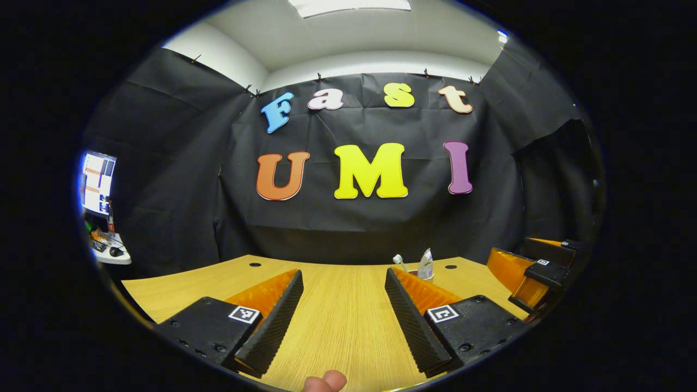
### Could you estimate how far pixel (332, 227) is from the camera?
57.3cm

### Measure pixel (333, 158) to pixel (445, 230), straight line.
49.5cm

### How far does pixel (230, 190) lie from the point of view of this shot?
61.8cm

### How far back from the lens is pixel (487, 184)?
48.8cm

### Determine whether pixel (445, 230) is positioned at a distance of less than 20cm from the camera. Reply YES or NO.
NO

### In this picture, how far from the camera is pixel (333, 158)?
59.3cm

